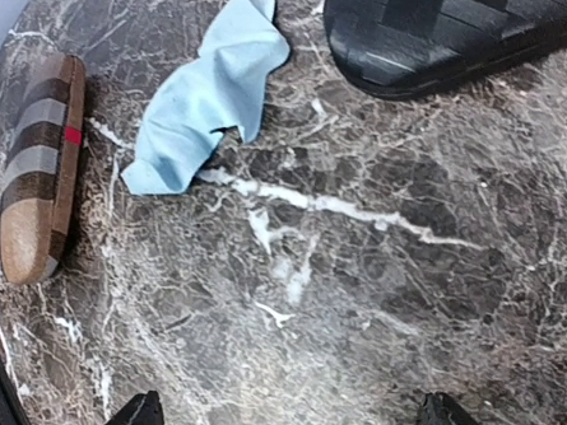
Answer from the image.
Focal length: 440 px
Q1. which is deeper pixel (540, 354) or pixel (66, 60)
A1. pixel (66, 60)

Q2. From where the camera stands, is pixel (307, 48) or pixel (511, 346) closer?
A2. pixel (511, 346)

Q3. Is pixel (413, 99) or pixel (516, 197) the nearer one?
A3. pixel (516, 197)

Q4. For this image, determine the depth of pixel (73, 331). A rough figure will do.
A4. 226 mm

